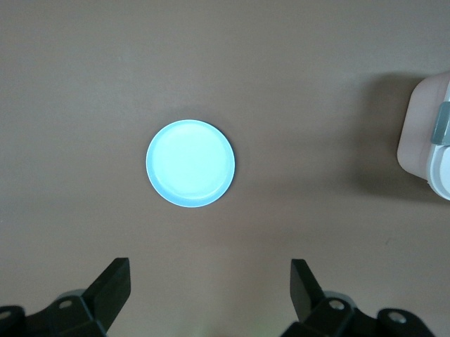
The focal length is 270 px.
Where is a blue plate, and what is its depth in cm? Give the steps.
Pixel: (190, 154)
Edge pixels: (146, 163), (234, 163)
Size in the image = 234 − 146 = 88 px
Actual size ≈ 18.6 cm
Depth = focal length × actual size / size in the image = 270 × 18.6 / 88 = 57.1 cm
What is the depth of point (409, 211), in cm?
59.5
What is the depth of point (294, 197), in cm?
59.7
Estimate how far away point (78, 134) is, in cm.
58.3
